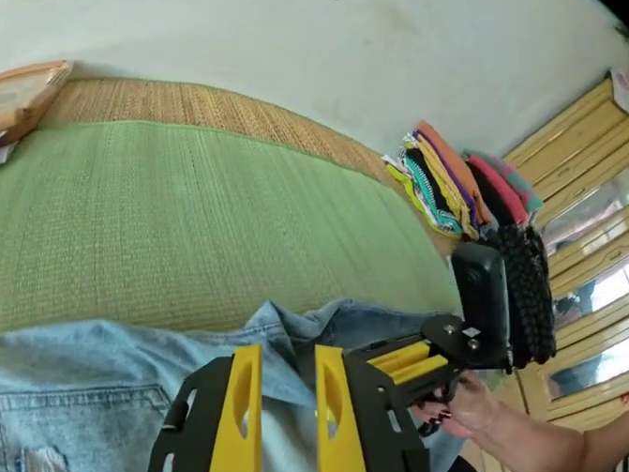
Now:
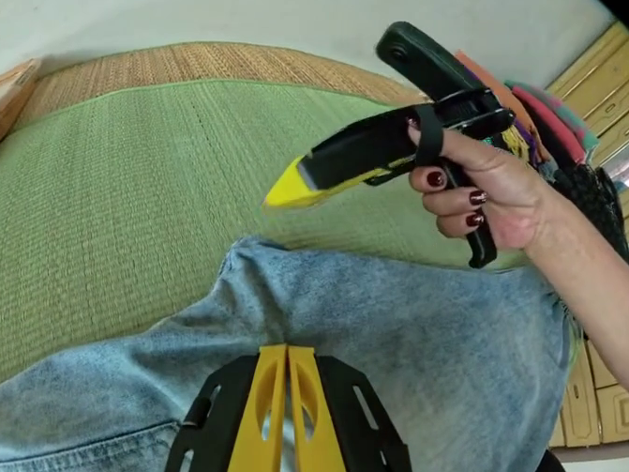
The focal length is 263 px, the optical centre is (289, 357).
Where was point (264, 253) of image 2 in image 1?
moved
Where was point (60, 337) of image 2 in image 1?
[69, 308]
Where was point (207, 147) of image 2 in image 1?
[196, 190]
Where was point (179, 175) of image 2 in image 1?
[173, 208]
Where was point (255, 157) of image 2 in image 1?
[230, 204]
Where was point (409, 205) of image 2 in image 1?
[343, 253]
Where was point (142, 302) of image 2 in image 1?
[136, 296]
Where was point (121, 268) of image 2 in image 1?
[123, 269]
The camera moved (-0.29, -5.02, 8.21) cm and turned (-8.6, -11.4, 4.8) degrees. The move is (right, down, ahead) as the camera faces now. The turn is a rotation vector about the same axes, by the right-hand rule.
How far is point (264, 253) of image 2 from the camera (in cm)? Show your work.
Same point in image 1: it moved, so can't triangulate
Depth by eye: about 19.0 cm
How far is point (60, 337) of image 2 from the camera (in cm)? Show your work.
Same point in image 1: (69, 308)
Lens distortion: too large to triangulate
Depth by eye: about 16.1 cm
